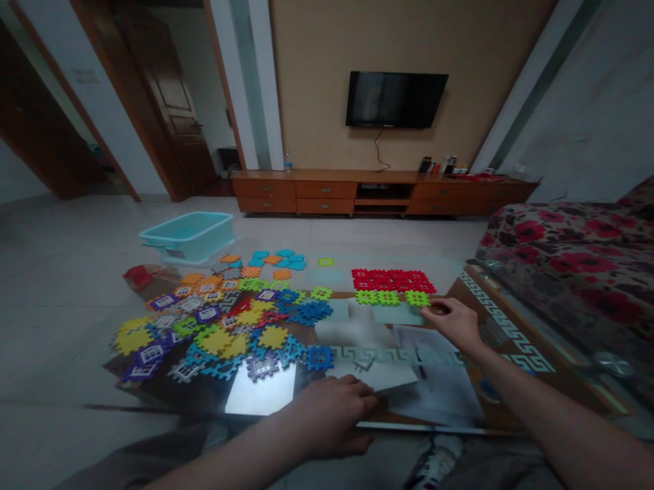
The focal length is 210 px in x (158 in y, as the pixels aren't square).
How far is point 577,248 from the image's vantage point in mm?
860

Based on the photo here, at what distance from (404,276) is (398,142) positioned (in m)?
1.895

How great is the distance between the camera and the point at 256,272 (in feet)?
2.071

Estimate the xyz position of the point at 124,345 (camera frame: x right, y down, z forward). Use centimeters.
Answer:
(-39.7, 26.0, 40.9)

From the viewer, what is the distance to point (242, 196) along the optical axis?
5.953ft

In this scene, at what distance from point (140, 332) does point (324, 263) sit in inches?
19.32

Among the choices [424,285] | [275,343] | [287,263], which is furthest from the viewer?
[287,263]

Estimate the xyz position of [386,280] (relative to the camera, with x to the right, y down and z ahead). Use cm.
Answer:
(17.2, 13.4, 61.3)

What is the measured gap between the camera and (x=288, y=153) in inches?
73.36

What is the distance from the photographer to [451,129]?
1845 millimetres

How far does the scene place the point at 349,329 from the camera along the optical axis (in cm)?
67.2

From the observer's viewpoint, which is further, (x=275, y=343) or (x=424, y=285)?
(x=424, y=285)

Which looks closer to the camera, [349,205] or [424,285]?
[424,285]

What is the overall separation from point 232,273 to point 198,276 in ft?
0.315

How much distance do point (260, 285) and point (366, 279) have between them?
0.299m

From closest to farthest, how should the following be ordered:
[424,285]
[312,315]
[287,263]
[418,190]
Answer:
[312,315]
[424,285]
[287,263]
[418,190]

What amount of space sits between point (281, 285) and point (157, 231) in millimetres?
434

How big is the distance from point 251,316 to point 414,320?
1.267ft

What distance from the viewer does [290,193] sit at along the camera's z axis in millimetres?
1824

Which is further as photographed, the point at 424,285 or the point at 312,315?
the point at 424,285

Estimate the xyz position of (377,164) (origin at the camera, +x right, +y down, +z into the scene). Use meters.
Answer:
(0.487, -1.013, 2.016)

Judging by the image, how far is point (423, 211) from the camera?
1.940m

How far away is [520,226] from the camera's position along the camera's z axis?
0.984 meters
